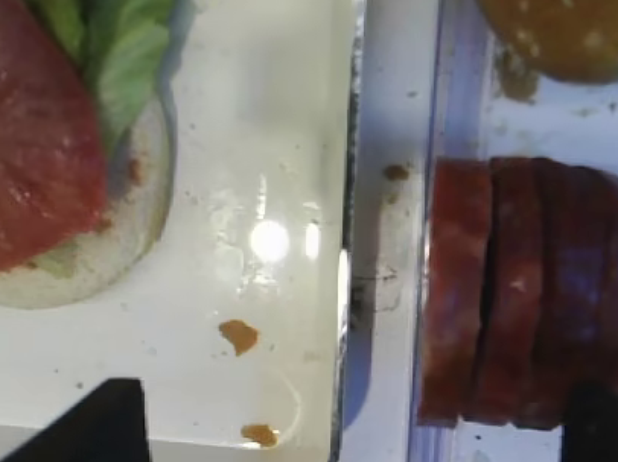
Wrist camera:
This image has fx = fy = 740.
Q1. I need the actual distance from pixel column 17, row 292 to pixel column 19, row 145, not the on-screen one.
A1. 5.2cm or so.

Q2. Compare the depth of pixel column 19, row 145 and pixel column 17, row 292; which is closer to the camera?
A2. Pretty sure it's pixel column 19, row 145.

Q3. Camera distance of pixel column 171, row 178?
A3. Roughly 21.2cm.

